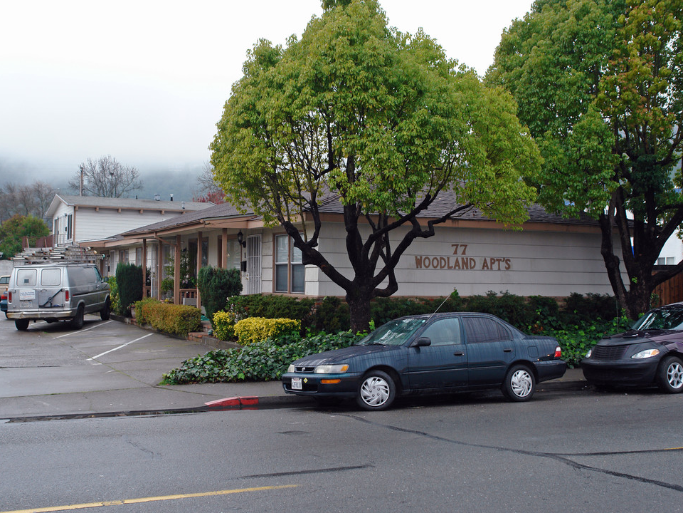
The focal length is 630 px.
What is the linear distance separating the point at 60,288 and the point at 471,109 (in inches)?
590

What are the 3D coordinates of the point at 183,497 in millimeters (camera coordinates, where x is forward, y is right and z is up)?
(5186, -1298, -1975)

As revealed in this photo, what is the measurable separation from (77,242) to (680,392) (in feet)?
114

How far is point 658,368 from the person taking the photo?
35.2 feet

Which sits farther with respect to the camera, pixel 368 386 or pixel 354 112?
pixel 354 112

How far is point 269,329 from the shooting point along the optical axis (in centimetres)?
1400

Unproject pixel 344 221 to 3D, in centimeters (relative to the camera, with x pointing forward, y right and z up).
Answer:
(1404, 7, 77)

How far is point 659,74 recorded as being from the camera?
14854 mm

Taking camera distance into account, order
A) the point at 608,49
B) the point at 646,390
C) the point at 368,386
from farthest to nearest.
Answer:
1. the point at 608,49
2. the point at 646,390
3. the point at 368,386

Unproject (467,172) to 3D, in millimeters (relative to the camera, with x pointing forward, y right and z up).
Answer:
(12394, 2477, 1640)

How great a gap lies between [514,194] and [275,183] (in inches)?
187

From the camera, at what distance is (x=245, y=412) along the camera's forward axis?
370 inches

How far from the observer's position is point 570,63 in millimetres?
15280

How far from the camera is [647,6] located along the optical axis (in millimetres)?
14644

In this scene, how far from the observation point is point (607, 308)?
18.3m

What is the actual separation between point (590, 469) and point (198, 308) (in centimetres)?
1481

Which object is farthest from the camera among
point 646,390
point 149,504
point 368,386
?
point 646,390

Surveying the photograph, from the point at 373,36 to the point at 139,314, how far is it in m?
13.8

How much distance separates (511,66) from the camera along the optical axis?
16399 millimetres

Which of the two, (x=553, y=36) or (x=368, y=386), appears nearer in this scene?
(x=368, y=386)

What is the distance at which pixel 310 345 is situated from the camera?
1253 cm

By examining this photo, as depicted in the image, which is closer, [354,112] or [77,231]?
[354,112]

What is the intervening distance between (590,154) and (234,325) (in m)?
9.37
